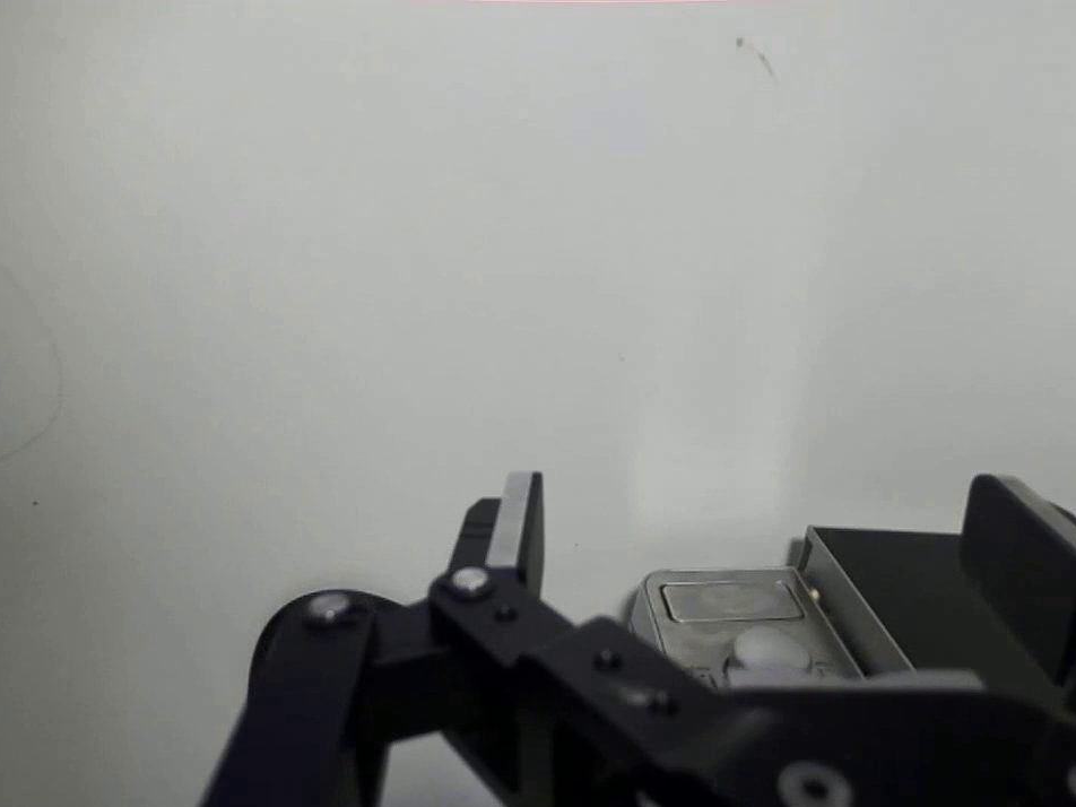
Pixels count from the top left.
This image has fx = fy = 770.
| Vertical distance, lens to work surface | 12.4 inches |
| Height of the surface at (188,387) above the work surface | 0.0 inches |
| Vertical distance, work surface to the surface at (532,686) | 9.5 inches |
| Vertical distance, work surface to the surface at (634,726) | 10.0 inches |
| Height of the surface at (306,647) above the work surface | 9.1 inches |
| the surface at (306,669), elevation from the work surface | 9.3 inches |
